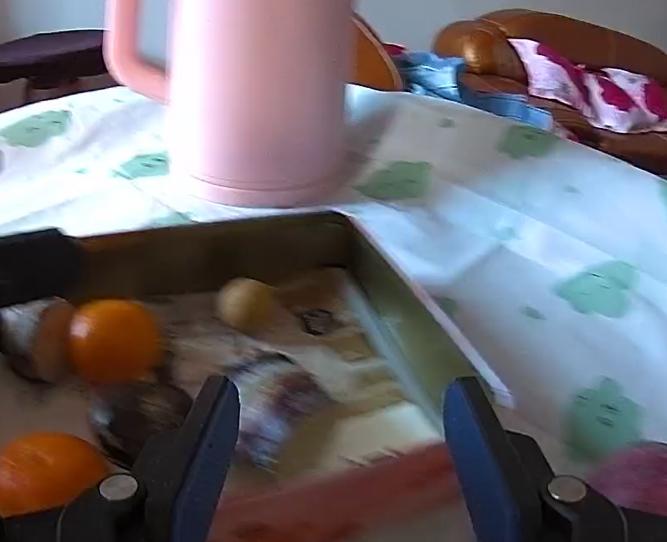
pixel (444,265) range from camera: 32 cm
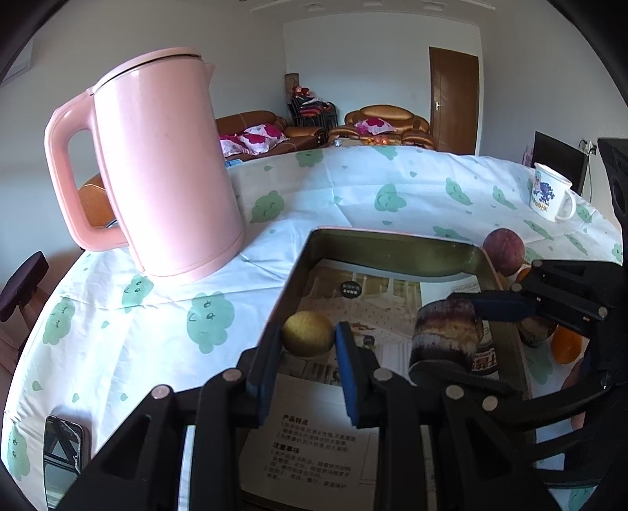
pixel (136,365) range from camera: 15 cm
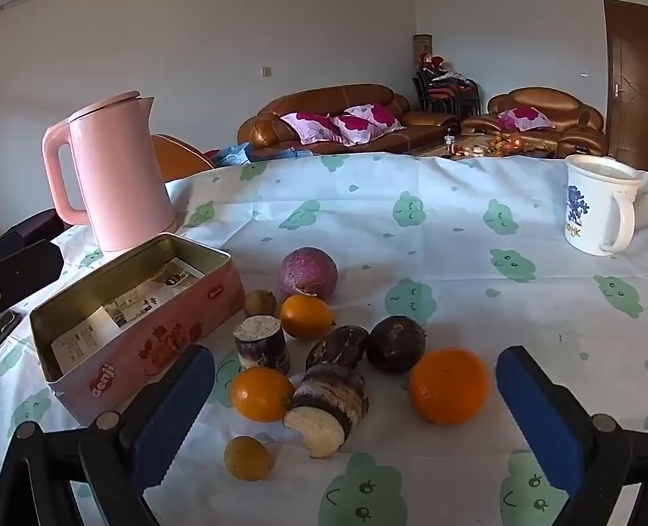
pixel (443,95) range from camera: 350 cm
